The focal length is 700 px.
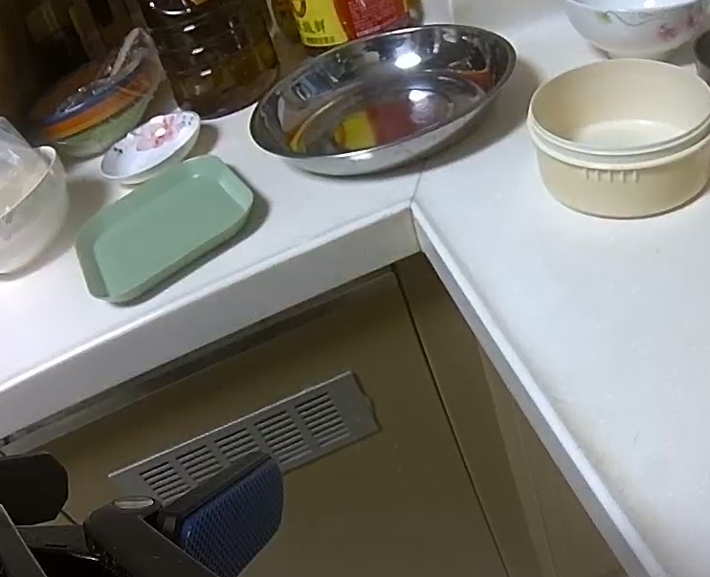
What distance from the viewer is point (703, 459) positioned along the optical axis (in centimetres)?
28.7

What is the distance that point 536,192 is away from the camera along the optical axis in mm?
459

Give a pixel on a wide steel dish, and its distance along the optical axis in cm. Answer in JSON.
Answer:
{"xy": [385, 99], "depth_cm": 60.8}

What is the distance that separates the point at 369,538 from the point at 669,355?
0.482 m

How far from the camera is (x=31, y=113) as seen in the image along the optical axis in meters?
0.730

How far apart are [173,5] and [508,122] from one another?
0.340 meters

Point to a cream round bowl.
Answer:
[622,135]

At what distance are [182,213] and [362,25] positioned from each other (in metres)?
0.261

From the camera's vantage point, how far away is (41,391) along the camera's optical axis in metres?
0.499

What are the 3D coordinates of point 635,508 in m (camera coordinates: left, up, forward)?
(-0.119, -0.097, 0.283)

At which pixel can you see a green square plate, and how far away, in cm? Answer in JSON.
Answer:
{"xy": [165, 228], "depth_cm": 56.7}

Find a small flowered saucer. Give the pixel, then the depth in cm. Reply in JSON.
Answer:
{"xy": [150, 144], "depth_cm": 68.9}

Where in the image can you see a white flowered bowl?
(633, 8)

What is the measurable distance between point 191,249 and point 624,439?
333 mm

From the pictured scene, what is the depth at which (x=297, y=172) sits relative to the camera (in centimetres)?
56.9

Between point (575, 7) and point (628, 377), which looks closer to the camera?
point (628, 377)

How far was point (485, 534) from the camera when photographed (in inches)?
31.06

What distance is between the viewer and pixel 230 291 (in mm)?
495

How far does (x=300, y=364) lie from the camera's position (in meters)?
0.567

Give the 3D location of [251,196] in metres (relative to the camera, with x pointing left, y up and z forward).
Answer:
(0.079, 0.068, 0.534)

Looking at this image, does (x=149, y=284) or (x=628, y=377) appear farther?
(x=149, y=284)

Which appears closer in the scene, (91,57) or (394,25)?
(394,25)
